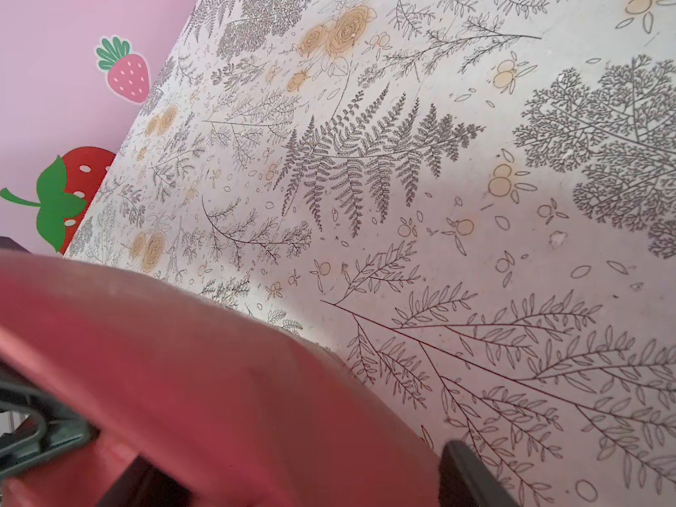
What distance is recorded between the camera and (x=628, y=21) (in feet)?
0.659

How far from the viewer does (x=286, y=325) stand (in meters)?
0.271

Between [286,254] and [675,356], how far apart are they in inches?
8.08

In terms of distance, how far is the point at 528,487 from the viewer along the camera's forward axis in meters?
0.169

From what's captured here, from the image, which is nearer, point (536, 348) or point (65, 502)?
point (65, 502)

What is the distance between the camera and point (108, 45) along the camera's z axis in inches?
23.32

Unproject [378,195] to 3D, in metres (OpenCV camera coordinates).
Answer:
(0.023, -0.033, 0.260)

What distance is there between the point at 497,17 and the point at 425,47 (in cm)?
4.5

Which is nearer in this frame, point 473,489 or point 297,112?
point 473,489

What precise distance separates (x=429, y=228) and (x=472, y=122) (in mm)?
60

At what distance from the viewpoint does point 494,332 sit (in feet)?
0.637

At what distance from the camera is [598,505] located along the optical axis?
0.512 feet

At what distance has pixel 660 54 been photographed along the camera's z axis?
0.188 meters

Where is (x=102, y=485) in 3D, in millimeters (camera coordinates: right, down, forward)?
(-66, 60, 120)

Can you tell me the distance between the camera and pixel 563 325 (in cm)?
17.9

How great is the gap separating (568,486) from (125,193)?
0.514 meters

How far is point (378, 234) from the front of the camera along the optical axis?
250 mm

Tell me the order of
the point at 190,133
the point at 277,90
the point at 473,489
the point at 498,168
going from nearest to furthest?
the point at 473,489 < the point at 498,168 < the point at 277,90 < the point at 190,133

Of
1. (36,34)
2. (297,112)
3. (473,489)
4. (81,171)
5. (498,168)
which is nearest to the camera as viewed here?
(473,489)

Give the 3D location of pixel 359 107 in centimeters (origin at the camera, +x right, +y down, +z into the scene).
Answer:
(1.4, -9.6, 29.6)

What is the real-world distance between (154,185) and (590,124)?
418mm

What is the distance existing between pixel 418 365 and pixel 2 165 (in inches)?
24.78

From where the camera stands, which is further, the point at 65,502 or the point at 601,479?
the point at 601,479
